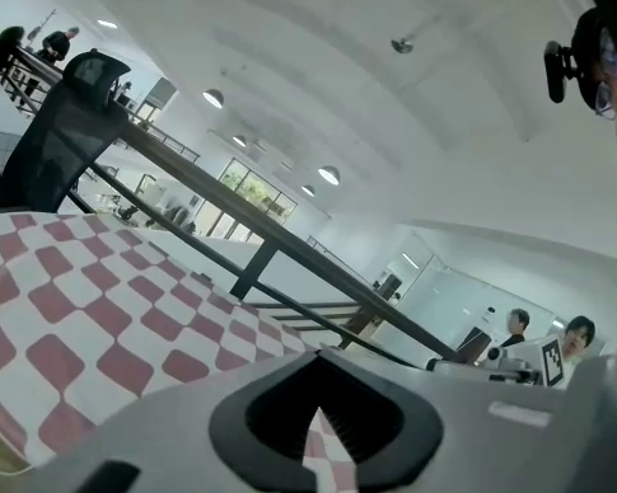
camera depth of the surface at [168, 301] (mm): 412
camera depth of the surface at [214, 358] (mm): 360
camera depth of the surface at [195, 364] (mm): 316
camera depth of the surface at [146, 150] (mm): 564
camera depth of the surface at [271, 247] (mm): 732
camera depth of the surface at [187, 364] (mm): 304
